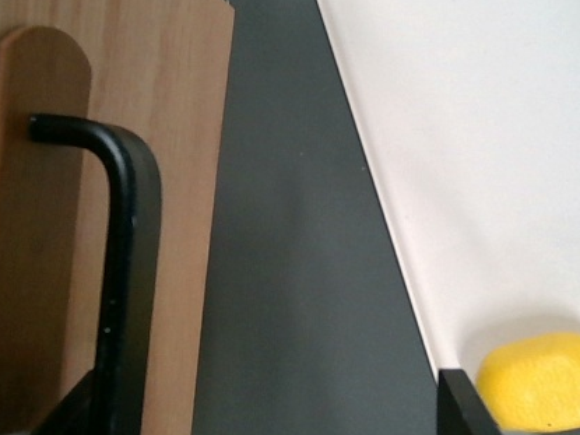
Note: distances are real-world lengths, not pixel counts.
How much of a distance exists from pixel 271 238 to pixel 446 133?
147 millimetres

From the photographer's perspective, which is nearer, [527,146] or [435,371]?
[527,146]

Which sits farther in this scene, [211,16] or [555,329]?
[555,329]

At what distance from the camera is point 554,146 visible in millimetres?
334

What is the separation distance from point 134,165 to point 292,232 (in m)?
0.28

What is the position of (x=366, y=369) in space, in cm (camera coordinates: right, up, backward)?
(5.5, -10.8, -38.4)

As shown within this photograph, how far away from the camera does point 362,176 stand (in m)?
0.38

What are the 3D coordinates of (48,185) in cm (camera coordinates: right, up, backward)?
(-6.4, 0.9, -14.4)

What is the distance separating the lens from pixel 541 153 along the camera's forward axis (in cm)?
33.7

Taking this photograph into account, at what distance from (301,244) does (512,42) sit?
199 millimetres

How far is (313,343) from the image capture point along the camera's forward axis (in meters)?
0.40

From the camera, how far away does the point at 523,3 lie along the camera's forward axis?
33.6 cm

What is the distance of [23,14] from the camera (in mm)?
138

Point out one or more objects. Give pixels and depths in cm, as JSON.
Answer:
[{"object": "lemon", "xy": [548, 382], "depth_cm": 30.3}, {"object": "black bar handle", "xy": [119, 321], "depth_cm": 11.8}]

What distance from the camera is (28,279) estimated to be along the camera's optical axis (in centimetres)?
14.0

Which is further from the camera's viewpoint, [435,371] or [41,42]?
[435,371]

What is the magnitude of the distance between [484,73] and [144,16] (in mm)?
239

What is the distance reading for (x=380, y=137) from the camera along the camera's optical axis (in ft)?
1.22
